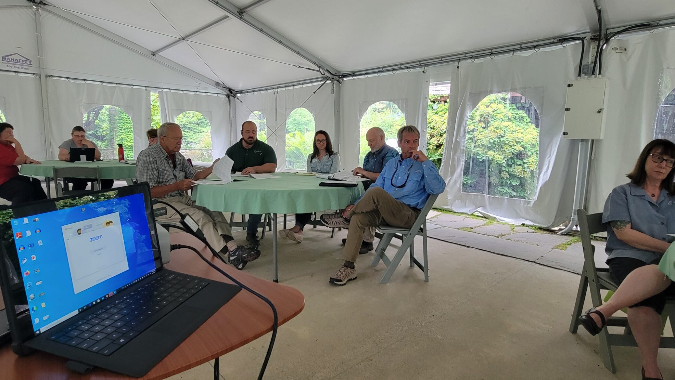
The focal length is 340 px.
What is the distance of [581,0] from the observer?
10.1 feet

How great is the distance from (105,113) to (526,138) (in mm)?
8051

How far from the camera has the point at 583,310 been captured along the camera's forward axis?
2120 millimetres

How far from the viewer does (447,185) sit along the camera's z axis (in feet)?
16.6

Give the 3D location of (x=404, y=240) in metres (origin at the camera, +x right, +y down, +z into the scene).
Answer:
(0.52, 0.39, 2.60)

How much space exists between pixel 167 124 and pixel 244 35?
3.63m

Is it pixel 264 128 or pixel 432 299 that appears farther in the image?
pixel 264 128

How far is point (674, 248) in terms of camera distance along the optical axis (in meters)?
1.25

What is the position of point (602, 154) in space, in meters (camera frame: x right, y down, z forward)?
(2.94, -0.40, 3.63)

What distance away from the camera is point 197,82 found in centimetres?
838

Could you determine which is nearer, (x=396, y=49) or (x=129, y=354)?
(x=129, y=354)

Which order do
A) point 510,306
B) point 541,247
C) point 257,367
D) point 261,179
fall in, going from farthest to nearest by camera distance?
1. point 541,247
2. point 261,179
3. point 510,306
4. point 257,367

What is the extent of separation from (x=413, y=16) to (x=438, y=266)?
3.01 metres

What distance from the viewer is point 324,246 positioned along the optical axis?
3497mm

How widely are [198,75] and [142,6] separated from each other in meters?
2.85

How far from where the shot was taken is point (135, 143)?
24.8 ft

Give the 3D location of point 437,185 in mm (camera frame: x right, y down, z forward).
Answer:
(755, -34, 2521)

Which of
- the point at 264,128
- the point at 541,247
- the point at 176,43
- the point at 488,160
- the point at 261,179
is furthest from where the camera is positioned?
the point at 264,128

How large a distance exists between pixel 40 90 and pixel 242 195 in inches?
265

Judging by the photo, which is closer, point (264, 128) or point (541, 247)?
point (541, 247)

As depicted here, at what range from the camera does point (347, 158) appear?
644cm

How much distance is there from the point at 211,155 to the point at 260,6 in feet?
17.3

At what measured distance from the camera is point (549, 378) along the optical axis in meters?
1.59
